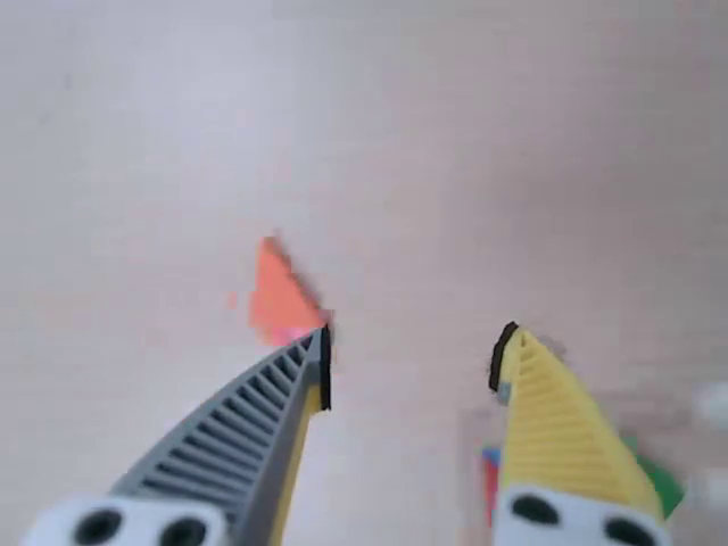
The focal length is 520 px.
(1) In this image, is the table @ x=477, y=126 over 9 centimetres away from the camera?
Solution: Yes
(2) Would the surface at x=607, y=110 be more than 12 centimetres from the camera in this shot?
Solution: Yes
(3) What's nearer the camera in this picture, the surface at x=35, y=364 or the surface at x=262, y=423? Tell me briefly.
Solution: The nearer one is the surface at x=262, y=423.
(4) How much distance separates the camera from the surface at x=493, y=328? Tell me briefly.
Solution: 21.6 centimetres from the camera.
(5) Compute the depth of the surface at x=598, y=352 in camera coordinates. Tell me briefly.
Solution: The depth is 20.9 centimetres.
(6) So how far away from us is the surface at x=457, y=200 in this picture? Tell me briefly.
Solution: Close to 21.6 centimetres.
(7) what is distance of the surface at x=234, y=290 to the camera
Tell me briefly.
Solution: Maybe 23.5 centimetres.
